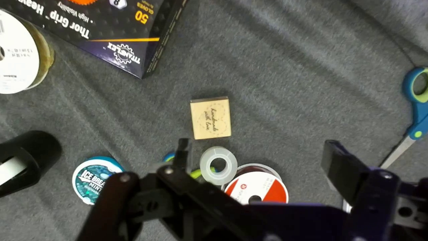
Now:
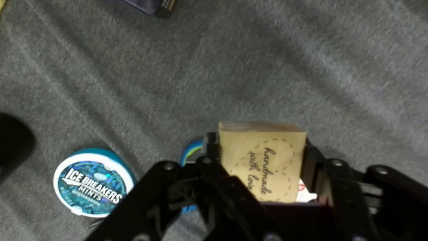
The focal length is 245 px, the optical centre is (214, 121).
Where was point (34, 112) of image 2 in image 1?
[62, 131]
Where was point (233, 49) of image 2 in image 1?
[195, 92]
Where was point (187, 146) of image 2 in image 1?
[165, 156]
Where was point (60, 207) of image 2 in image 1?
[74, 199]
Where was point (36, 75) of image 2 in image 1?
[66, 107]
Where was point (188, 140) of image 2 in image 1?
[166, 151]
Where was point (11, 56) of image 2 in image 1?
[52, 94]
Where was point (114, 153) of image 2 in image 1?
[115, 160]
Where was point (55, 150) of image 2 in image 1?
[74, 157]
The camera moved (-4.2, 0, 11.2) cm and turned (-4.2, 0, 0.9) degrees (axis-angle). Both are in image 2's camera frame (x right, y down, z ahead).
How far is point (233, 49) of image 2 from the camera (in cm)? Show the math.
Match in image 1: (195, 92)
Lens distortion: small
Without the rotation = (195, 92) rotated by (4.2, 0, -0.9) degrees = (194, 74)
Parallax in x = 194 - 233 = -39 px
Pixels from centre = 194 - 214 = -20 px
Depth = (focal length * move right - pixels from centre * move ahead) / parallax = (245 * (-4.2) - (-20) * 11.2) / (-39) = (-1029 - (-224)) / (-39) = -805 / (-39) = 20.6 cm
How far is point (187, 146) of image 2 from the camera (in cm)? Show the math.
Match in image 1: (165, 156)
Lens distortion: small
Without the rotation = (165, 156) rotated by (4.2, 0, -0.9) degrees = (166, 139)
Parallax in x = 166 - 187 = -21 px
Pixels from centre = 166 - 214 = -48 px
Depth = (focal length * move right - pixels from centre * move ahead) / parallax = (245 * (-4.2) - (-48) * 11.2) / (-21) = (-1029 - (-537.6)) / (-21) = -491.4 / (-21) = 23.4 cm
